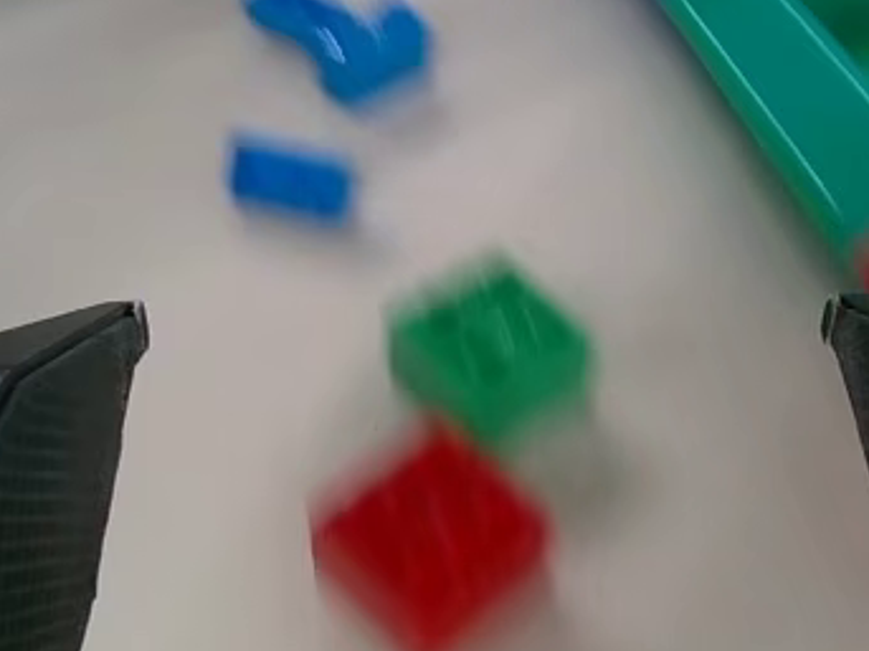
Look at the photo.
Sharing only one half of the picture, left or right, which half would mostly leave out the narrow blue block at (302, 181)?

right

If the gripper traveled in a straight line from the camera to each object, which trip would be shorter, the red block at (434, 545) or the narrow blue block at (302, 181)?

the red block

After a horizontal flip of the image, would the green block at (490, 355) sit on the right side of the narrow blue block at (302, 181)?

no

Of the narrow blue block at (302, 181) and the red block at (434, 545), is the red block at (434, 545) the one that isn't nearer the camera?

no

